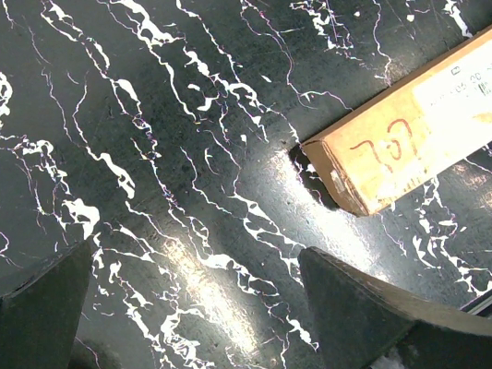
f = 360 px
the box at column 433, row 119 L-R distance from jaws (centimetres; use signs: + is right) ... +17.5
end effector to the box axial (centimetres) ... 14.2
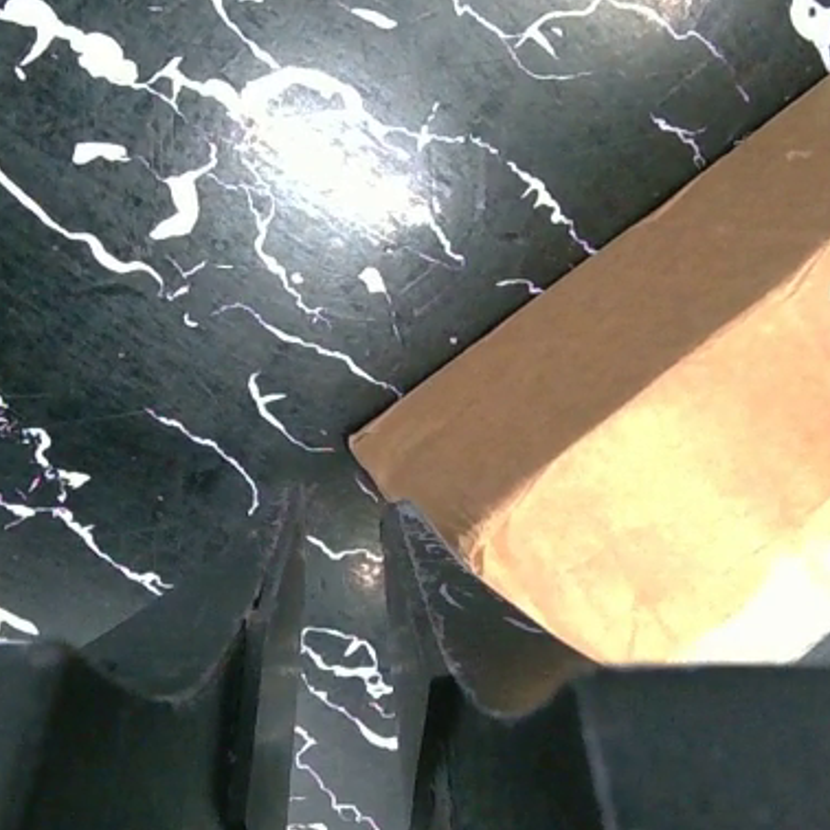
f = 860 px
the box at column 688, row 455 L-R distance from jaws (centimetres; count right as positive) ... +6.0
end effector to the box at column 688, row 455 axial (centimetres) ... 1.1
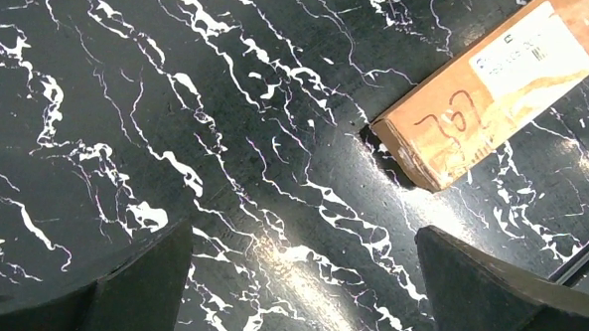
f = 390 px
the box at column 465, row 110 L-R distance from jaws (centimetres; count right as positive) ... +11.6
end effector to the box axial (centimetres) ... 14.7
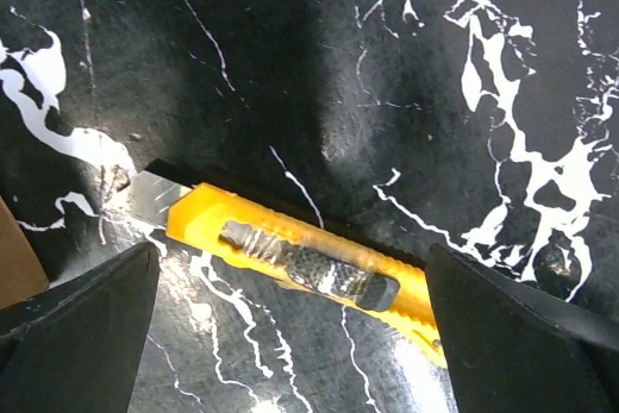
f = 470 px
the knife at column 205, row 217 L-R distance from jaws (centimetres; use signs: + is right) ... -2.9
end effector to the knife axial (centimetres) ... 1.4
